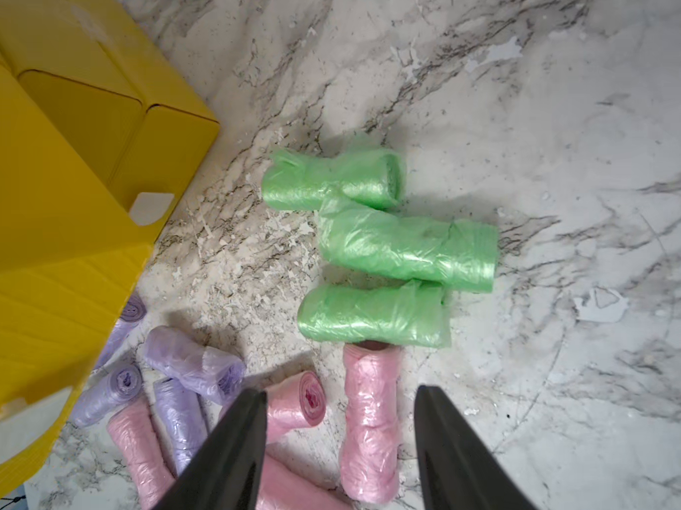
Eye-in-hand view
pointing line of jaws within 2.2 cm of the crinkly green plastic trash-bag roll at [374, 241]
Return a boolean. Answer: False
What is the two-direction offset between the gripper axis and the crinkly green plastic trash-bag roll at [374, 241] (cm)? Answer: Move 2.6 cm to the right and 2.1 cm down.
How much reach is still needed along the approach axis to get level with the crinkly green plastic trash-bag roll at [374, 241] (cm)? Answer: About 12.6 cm.
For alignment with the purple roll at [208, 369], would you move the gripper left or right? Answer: That's left.
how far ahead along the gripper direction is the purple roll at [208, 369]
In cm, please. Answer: 14.0 cm ahead.
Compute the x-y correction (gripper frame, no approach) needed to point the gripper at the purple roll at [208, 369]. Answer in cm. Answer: The in-plane displacement from the gripper axis to the purple roll at [208, 369] amounts to 10.8 cm to the left and 14.9 cm down.
